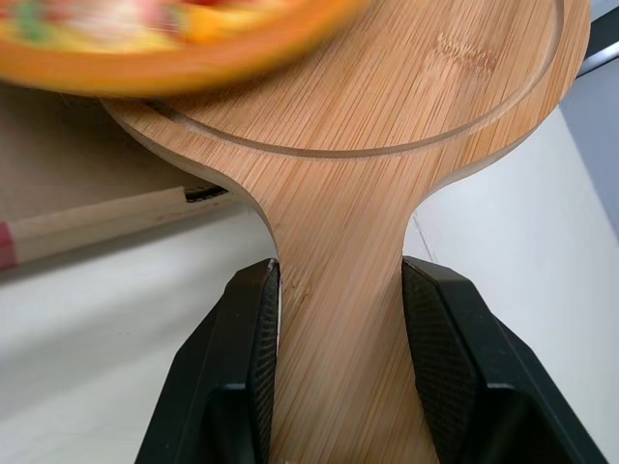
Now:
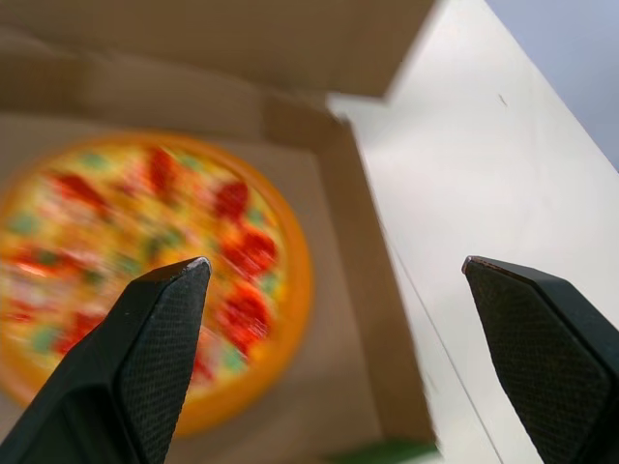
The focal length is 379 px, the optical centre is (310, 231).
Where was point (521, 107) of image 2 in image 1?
out of view
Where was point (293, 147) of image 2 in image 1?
out of view
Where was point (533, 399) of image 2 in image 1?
on the gripper
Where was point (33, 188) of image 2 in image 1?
out of view
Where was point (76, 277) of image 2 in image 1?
out of view
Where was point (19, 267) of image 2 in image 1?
out of view
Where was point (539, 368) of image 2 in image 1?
on the gripper
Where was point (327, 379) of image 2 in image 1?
hidden
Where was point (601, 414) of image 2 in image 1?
on the gripper
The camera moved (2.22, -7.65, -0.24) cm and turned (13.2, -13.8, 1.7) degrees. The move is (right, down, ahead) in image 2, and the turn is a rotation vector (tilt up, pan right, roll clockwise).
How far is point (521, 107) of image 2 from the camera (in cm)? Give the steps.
In image 1: out of view, so can't triangulate
Depth by eye ≈ 46.4 cm
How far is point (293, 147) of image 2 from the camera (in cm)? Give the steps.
In image 1: out of view, so can't triangulate
Depth by eye ≈ 29.1 cm
